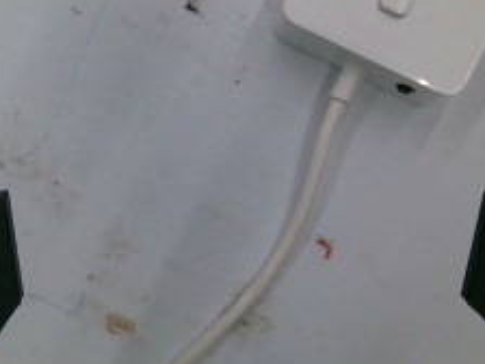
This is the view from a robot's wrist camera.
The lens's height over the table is 23.7 centimeters.
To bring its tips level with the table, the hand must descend 12.4 centimeters.
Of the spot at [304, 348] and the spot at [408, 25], the spot at [408, 25] is higher.
